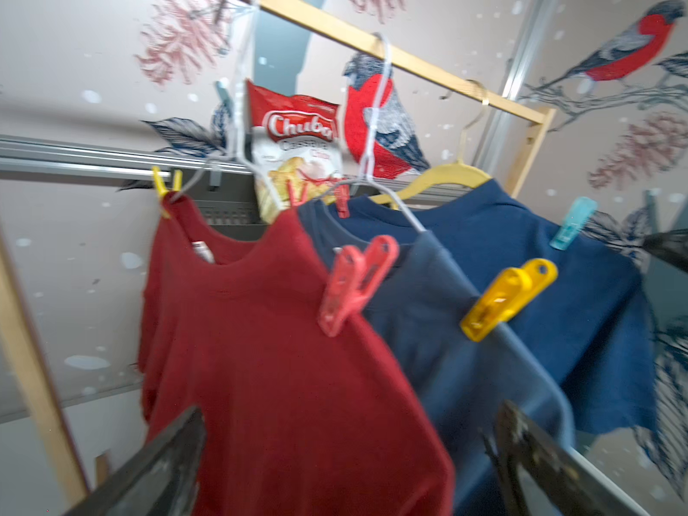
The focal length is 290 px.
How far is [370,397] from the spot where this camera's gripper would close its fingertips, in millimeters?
40

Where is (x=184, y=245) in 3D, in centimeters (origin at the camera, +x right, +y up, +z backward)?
(-14.9, 1.1, -27.1)

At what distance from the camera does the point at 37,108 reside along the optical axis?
1.230 ft

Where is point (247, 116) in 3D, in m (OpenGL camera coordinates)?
(-0.168, 0.233, -0.505)

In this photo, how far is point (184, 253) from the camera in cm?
26.6

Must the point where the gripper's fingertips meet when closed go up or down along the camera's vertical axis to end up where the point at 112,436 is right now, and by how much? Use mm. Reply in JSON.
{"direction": "down", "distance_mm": 230}

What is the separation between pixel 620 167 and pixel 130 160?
36.16 inches

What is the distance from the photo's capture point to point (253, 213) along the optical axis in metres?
0.498

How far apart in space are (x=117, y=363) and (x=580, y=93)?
1.136 m

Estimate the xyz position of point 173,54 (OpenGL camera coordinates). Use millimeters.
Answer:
(-253, 284, -426)

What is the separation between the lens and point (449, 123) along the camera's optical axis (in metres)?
0.756

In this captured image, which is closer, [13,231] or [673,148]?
[13,231]

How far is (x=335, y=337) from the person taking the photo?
0.144 meters

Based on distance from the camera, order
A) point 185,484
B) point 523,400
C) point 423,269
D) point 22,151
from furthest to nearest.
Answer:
point 22,151 > point 423,269 > point 523,400 > point 185,484

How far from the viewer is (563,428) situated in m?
0.134

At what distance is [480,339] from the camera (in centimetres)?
16.6

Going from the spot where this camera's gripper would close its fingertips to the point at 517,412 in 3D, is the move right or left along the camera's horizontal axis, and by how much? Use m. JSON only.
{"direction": "right", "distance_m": 0.049}

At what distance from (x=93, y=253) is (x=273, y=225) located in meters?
0.489

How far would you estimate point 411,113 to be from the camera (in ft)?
2.252

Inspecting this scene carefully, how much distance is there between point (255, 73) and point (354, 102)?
207 millimetres

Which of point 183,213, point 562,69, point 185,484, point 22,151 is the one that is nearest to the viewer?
point 185,484

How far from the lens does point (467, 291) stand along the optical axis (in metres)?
0.171

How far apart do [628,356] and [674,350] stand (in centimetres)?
43.8

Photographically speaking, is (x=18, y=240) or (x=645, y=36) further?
(x=645, y=36)

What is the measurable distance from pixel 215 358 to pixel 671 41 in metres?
0.909

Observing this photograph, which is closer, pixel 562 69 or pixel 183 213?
pixel 183 213

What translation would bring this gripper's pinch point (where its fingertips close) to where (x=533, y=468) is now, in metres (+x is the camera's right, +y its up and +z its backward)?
(0.047, -0.001, 0.022)
